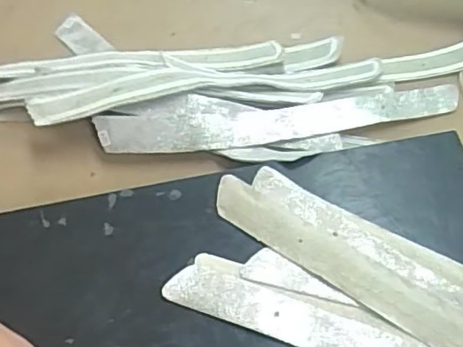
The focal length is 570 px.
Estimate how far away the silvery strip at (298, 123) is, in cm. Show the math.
Edges: (96, 130), (456, 110)
Actual span: about 18.9 cm
Span in the image = sqrt((456 - 96)^2 + (130 - 110)^2) = 361 px
Depth = focal length * actual span / span in the image = 570 * 18.9 / 361 = 29.8 cm
